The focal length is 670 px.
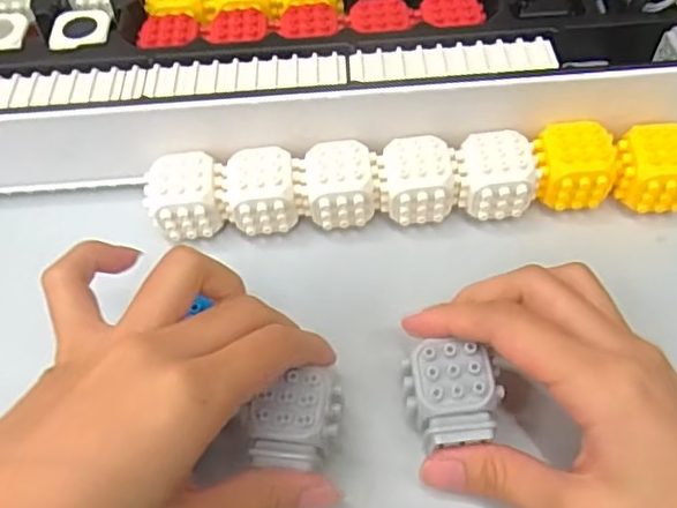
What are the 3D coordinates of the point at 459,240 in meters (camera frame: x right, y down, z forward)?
(0.059, -0.006, 0.325)

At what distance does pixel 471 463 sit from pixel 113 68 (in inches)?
9.78

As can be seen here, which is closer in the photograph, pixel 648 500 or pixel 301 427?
pixel 648 500

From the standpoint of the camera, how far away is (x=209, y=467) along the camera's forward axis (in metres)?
0.245

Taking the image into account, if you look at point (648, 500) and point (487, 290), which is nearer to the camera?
point (648, 500)

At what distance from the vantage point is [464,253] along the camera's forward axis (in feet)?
1.054

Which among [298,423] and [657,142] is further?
[657,142]

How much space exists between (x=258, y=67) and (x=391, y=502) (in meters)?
0.208

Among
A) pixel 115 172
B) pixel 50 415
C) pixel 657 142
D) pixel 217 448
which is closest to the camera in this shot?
pixel 50 415

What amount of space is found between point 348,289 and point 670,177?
0.154 meters

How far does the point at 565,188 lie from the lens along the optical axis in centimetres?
31.0

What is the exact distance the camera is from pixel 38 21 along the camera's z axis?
1.174 ft

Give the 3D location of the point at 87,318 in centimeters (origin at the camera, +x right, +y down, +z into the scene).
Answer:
(-8.8, 2.2, 23.4)

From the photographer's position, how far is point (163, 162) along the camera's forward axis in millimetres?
321

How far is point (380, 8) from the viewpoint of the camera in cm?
35.3

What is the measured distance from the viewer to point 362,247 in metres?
0.327

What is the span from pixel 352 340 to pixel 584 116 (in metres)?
0.153

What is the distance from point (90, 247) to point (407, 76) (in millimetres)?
165

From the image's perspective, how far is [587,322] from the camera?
24.1 cm

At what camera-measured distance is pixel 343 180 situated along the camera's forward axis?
1.011ft

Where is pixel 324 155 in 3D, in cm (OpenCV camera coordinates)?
(-0.7, -4.7, 31.7)

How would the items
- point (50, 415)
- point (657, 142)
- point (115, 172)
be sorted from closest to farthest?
1. point (50, 415)
2. point (657, 142)
3. point (115, 172)

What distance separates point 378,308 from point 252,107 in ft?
0.370
